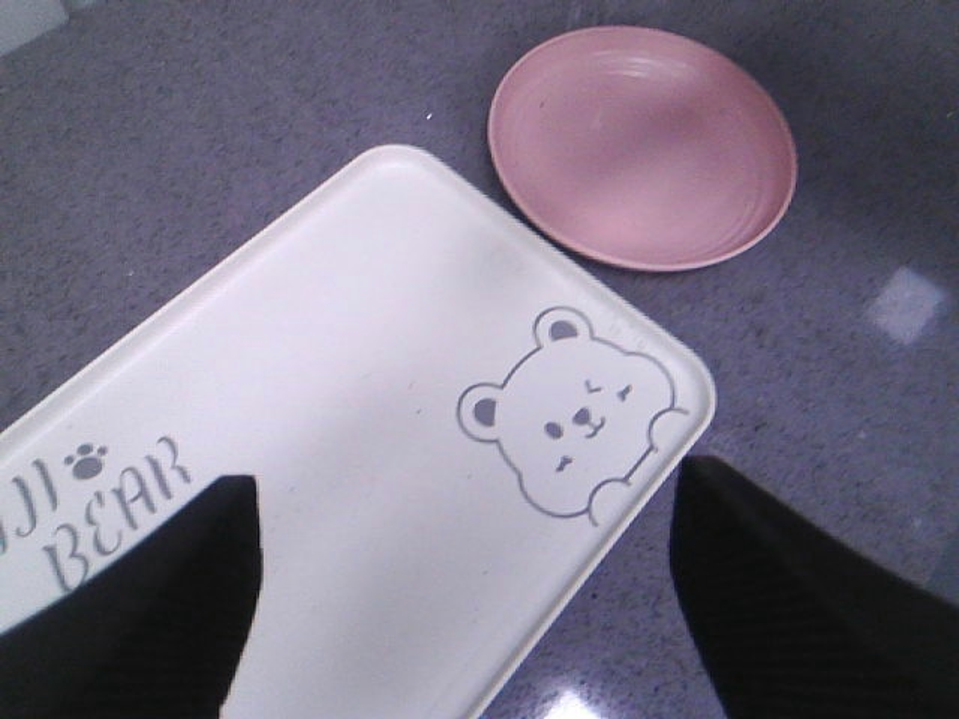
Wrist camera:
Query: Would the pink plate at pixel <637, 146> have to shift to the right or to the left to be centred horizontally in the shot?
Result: Left.
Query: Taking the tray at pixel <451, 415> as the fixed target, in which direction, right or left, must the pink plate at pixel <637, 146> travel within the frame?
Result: Left.
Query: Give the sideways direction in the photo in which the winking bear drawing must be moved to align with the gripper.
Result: Left.
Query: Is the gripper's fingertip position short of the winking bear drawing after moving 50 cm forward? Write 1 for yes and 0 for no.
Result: 0
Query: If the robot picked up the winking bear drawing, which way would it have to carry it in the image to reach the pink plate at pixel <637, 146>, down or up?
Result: Up.
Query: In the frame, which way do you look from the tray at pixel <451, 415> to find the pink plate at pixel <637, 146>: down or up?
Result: Up.
